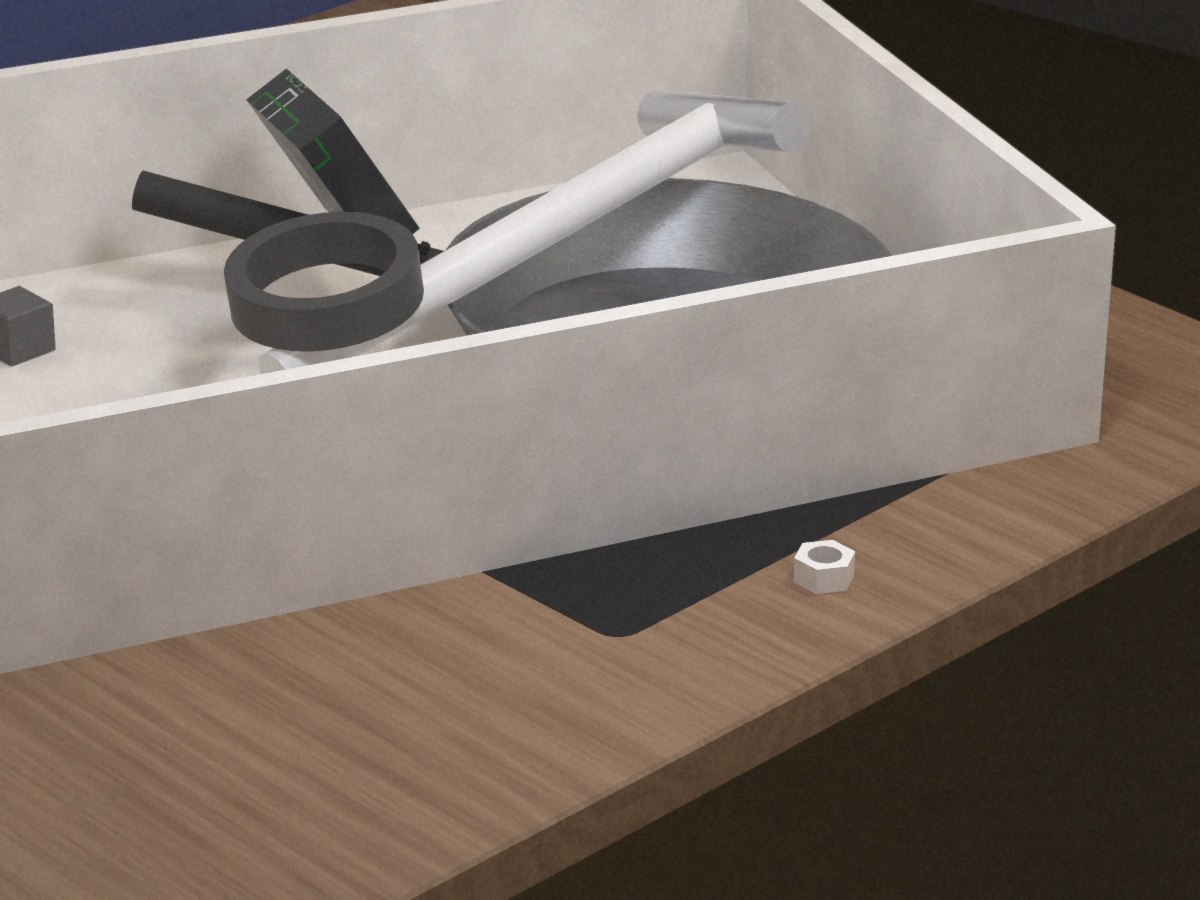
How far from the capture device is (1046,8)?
459.5cm

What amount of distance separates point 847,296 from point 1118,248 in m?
2.23

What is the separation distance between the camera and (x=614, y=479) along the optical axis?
1.85 meters

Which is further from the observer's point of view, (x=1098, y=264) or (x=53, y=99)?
(x=53, y=99)

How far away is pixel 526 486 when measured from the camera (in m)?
1.83

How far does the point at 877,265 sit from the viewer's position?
6.129ft

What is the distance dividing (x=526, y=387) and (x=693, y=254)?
1.098ft

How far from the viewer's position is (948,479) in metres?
1.93

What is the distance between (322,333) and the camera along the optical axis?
191.7 centimetres

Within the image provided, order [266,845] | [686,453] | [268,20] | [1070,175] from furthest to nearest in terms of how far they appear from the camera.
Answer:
[1070,175] → [268,20] → [686,453] → [266,845]

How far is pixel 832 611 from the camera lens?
1.82 m

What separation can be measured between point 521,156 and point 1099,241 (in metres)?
0.42

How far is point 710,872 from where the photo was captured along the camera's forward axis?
9.968 feet

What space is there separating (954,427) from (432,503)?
277 millimetres

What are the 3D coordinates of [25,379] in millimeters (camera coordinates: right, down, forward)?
(-296, -36, 2011)

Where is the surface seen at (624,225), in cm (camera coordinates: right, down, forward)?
(1.3, -12.2, 212.4)

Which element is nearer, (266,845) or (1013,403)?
(266,845)
